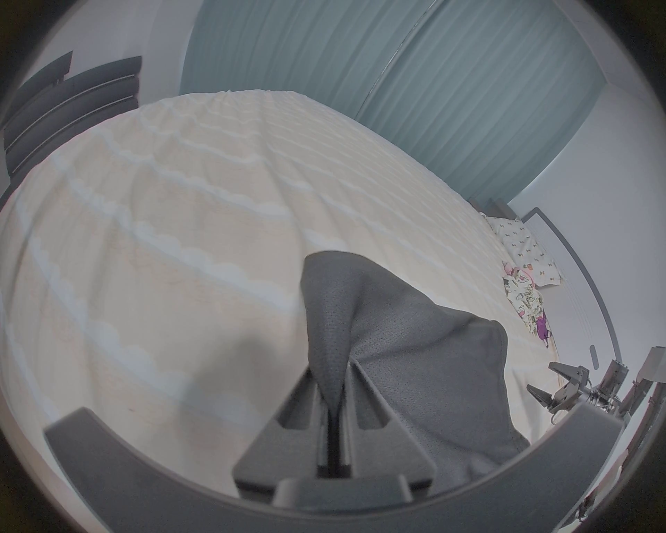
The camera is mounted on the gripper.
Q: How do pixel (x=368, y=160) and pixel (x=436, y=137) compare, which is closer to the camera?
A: pixel (x=368, y=160)
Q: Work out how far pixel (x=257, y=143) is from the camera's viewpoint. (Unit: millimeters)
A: 227
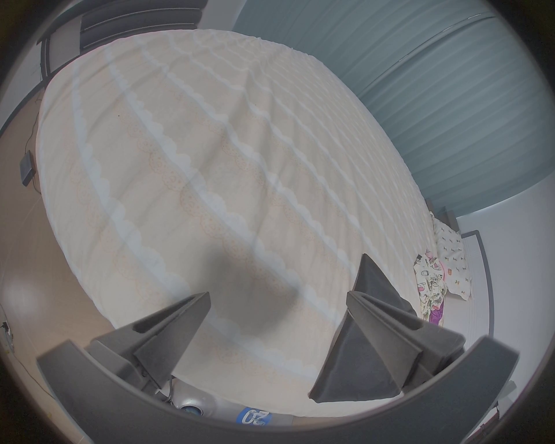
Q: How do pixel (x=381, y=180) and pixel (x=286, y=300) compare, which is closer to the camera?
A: pixel (x=286, y=300)
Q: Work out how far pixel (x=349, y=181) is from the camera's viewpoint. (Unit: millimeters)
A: 277
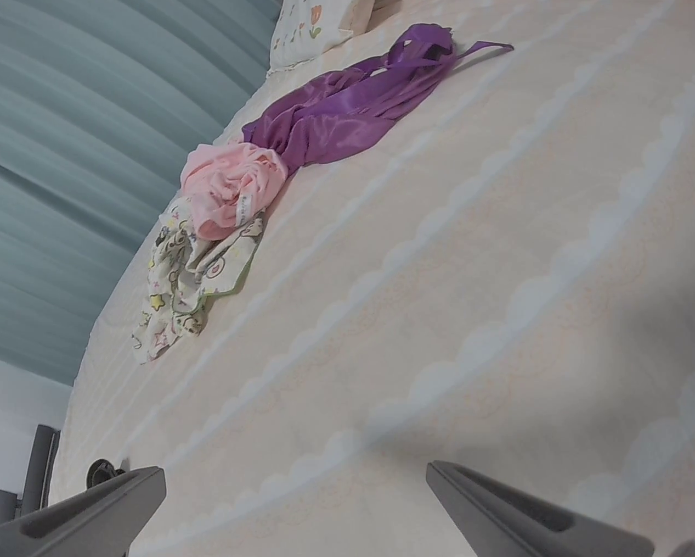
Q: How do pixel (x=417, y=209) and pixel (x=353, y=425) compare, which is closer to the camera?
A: pixel (x=353, y=425)
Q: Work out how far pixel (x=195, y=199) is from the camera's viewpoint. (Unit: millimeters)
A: 309
